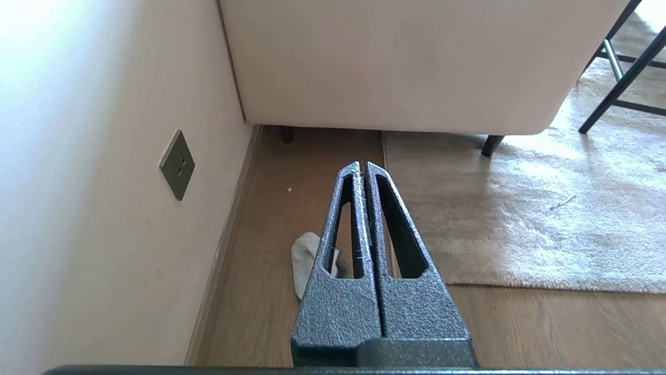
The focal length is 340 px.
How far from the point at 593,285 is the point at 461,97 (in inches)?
21.99

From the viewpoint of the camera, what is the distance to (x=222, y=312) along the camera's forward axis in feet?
2.492

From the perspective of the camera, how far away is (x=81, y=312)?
1.170 feet

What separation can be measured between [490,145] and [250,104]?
29.16 inches

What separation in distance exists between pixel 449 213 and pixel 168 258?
71.1cm

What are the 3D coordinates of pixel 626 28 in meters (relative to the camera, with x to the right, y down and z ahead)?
(1.485, -0.829, 1.694)

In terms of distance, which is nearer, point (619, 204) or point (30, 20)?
point (30, 20)

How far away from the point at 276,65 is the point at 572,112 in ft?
3.683

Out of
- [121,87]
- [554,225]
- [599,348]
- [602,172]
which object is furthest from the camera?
[602,172]

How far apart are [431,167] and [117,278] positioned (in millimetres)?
873

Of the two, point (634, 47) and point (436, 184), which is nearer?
point (436, 184)

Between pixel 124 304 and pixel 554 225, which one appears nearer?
pixel 124 304

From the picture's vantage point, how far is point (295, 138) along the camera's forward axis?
113.0 cm

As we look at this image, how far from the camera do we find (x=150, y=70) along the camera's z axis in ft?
1.512

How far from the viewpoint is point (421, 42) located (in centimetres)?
74.8

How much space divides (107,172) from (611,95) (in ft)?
4.513

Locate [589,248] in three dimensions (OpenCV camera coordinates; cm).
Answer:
(67.2, 14.3, 87.6)

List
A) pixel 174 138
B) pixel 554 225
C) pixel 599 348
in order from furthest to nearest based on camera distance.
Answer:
pixel 554 225 > pixel 599 348 > pixel 174 138

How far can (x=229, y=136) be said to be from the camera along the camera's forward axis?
82.2cm

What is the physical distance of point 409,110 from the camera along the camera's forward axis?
89.1 centimetres

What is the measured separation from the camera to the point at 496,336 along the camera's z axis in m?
0.743

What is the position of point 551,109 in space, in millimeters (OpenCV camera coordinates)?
(570, -218, 874)

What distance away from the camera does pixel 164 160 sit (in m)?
0.504
